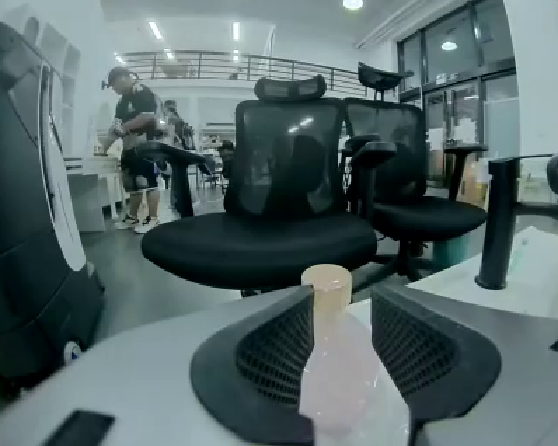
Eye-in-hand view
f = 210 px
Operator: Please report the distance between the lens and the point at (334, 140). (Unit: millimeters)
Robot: It's about 862 millimeters away.
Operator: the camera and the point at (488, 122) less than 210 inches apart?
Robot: yes
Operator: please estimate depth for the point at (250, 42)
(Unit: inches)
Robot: Looks like 174.9 inches.
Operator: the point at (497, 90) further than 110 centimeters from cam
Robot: yes
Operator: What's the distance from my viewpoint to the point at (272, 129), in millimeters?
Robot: Depth: 937 millimeters.
